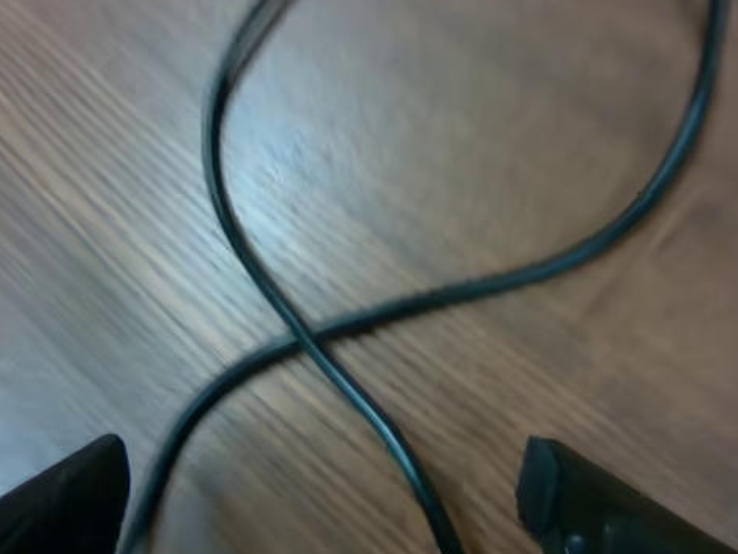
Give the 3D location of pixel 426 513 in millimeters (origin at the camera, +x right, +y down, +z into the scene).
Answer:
(11, 48, 104)

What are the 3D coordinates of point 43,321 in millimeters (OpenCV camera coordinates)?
(-83, 11, 123)

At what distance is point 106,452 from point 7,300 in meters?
0.070

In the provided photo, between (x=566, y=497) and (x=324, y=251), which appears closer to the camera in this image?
(x=566, y=497)

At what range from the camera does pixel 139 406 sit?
0.116 m

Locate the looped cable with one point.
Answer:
[308, 330]

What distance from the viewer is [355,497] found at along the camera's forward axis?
0.352 ft

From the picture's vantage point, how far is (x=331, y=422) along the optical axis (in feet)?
0.367

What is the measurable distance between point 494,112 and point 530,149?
0.013m

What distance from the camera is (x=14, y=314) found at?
125mm

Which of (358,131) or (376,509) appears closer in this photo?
(376,509)

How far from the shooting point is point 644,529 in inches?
2.57

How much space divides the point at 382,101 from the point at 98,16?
9.3cm

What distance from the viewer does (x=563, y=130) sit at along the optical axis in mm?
125

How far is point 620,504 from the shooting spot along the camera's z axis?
7.1cm

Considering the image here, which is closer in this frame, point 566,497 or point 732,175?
point 566,497

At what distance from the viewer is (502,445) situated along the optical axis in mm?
108

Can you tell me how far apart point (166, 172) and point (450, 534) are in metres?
0.109
